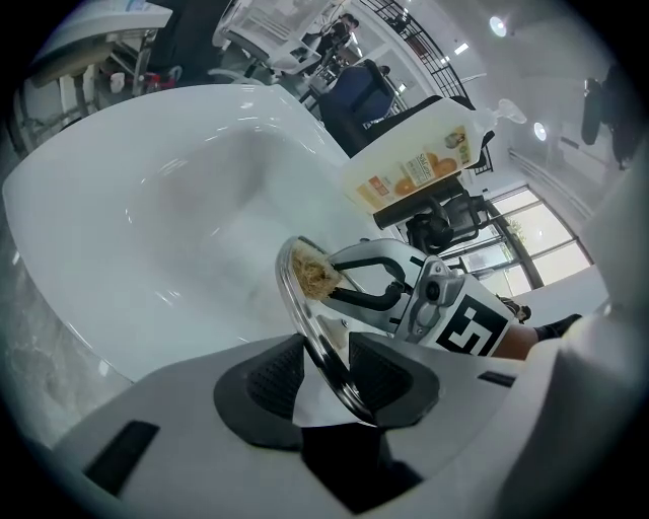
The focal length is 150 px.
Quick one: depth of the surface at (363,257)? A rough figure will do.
15 cm
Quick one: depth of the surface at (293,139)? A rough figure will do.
20 cm
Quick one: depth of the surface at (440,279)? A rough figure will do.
11 cm
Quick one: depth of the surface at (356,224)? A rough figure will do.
27 cm
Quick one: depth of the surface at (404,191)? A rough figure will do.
21 cm
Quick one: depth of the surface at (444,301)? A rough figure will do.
11 cm
